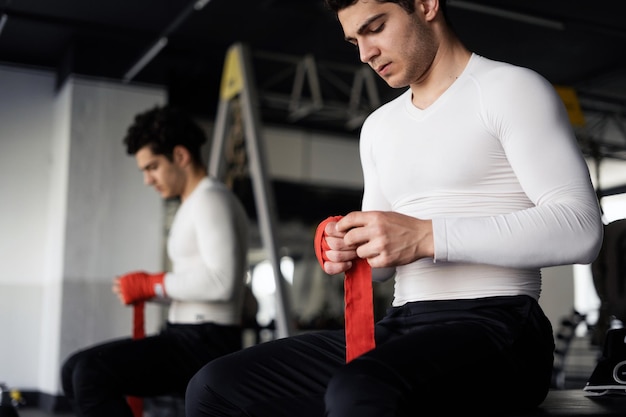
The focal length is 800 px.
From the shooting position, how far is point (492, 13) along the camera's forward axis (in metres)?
6.16

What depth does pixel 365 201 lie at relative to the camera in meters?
1.57

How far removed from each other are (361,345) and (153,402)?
4856 millimetres

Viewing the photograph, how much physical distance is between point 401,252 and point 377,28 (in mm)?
447

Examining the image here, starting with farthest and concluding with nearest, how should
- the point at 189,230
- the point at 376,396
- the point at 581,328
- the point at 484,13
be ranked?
the point at 581,328 → the point at 484,13 → the point at 189,230 → the point at 376,396

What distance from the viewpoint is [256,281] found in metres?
9.66

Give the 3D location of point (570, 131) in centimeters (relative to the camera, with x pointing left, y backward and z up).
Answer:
(-41, -127, 12)

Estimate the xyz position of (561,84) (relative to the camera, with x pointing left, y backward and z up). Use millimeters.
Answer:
(-2558, -8195, 1277)

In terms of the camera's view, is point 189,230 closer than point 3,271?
Yes

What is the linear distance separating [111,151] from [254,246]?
2914 millimetres

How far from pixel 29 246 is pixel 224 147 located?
8.91 feet

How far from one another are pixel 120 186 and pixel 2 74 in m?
1.51

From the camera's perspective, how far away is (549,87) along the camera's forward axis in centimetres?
130

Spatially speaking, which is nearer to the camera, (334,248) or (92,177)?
(334,248)

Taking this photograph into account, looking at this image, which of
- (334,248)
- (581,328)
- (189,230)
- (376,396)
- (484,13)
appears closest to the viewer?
(376,396)

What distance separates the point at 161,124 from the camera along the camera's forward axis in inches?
110

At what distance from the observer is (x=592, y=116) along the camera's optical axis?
30.9 ft

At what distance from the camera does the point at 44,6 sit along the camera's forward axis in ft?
19.5

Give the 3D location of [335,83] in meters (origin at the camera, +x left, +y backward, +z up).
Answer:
(-0.22, -7.73, 1.21)

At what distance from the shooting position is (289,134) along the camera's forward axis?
9.02m

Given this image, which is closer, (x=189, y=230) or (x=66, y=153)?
(x=189, y=230)

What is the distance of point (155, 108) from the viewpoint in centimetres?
290

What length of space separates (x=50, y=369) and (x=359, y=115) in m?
3.59
